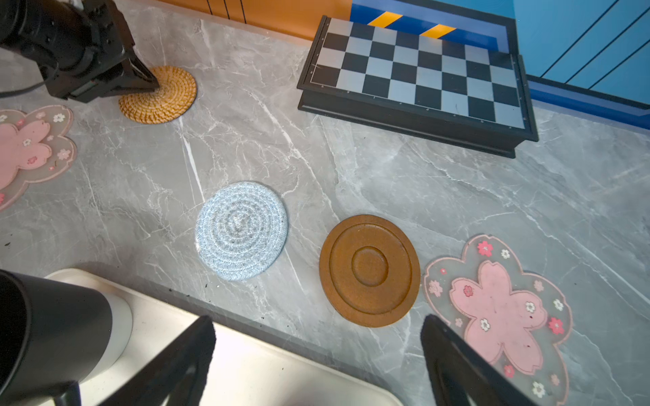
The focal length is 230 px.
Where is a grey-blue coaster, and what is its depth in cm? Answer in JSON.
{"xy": [241, 230], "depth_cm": 26.0}
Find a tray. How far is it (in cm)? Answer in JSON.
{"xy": [245, 368], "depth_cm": 21.2}
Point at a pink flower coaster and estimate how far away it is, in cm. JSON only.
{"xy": [499, 310], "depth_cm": 24.3}
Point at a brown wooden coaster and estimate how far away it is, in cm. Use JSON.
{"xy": [369, 270], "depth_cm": 25.1}
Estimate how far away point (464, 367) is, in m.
0.068
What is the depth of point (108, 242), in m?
0.255
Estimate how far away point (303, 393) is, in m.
0.207
